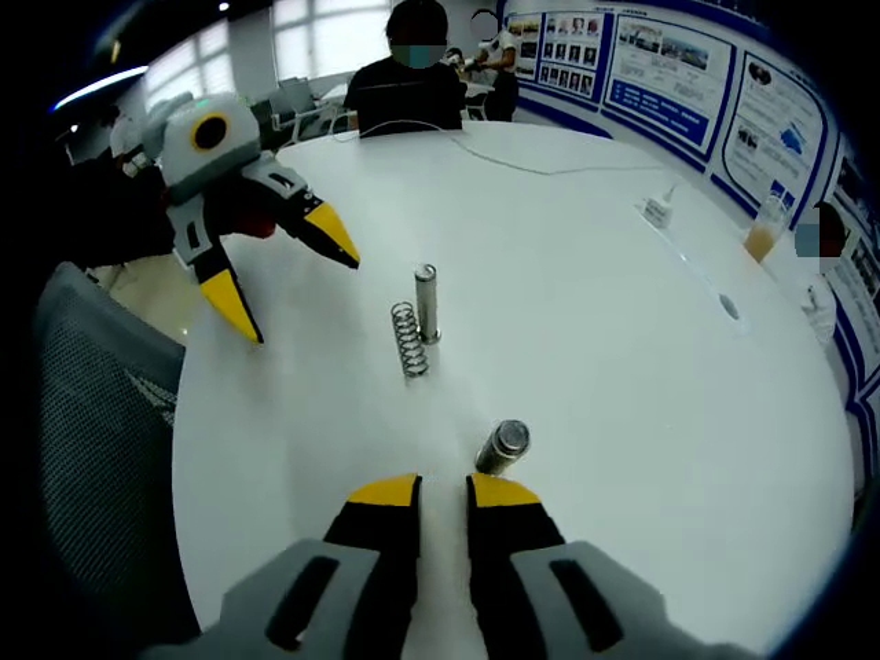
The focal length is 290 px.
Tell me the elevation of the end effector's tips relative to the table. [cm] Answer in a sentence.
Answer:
The fingertips are 2.1 cm off the table.
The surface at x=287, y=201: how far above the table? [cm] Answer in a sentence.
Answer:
Relative to the table, the height of the surface at x=287, y=201 is 8.5 cm.
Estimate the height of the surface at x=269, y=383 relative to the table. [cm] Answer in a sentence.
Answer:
Relative to the table, the height of the surface at x=269, y=383 is 0.0 cm.
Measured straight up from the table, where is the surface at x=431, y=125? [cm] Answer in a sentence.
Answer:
The surface at x=431, y=125 is 1.8 cm above the table.
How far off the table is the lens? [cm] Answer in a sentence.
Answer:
The lens's height over the table is 15.9 cm.
